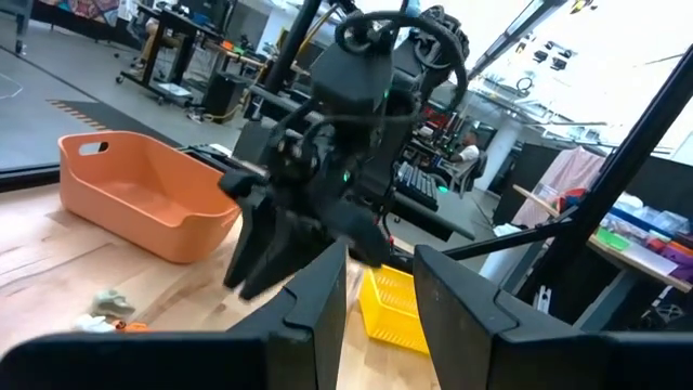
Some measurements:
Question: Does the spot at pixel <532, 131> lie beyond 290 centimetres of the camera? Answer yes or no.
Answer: yes

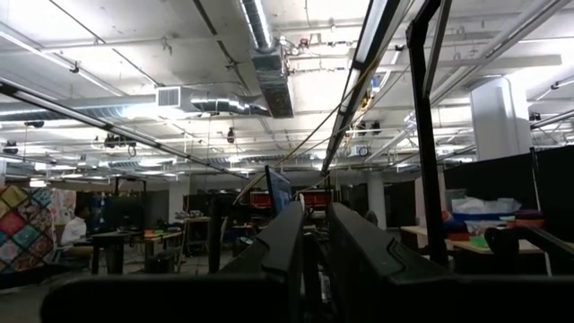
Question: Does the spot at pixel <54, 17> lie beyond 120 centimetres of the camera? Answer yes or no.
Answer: yes

